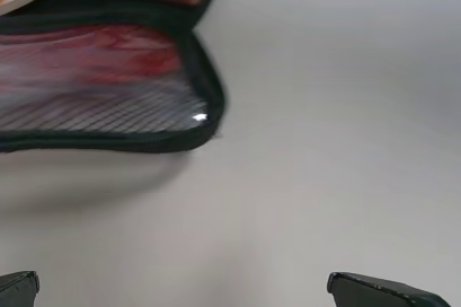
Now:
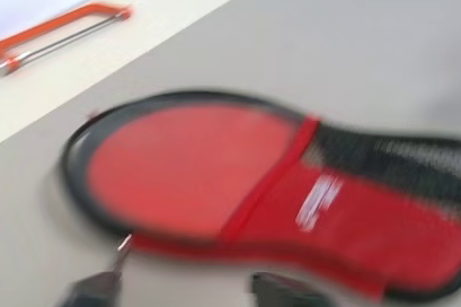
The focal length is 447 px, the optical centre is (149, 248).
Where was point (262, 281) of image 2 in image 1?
on the gripper
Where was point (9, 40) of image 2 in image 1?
out of view
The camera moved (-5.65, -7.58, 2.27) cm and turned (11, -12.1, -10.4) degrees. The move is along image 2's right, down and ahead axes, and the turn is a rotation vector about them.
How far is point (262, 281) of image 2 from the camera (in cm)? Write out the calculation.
Same point in image 1: it moves with the camera, so can't triangulate
Estimated depth ~ 10.3 cm
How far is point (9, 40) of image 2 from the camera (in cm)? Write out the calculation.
Same point in image 1: out of view, so can't triangulate
Estimated depth ~ 47.6 cm
